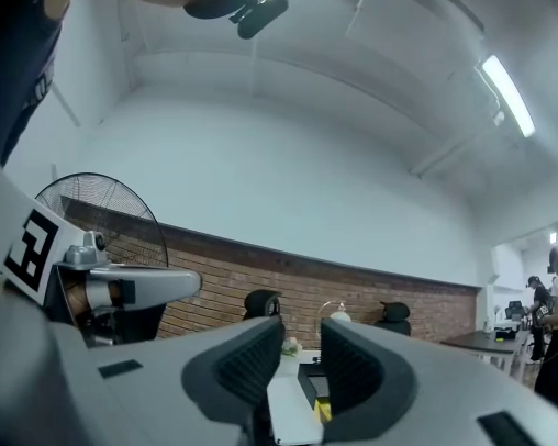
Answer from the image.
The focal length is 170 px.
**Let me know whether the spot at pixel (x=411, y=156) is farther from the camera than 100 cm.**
Yes.

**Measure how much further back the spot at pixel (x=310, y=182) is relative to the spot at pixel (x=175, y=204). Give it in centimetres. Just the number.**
24

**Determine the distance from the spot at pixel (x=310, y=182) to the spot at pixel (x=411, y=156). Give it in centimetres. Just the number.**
181

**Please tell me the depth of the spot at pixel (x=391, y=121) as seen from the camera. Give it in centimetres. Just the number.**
157

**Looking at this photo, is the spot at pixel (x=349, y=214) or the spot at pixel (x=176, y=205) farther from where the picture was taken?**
spot at pixel (x=349, y=214)

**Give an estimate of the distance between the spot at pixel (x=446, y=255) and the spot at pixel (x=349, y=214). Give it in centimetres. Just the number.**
150

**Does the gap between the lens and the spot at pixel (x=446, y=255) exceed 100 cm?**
Yes.

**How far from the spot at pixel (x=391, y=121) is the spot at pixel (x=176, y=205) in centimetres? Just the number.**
238

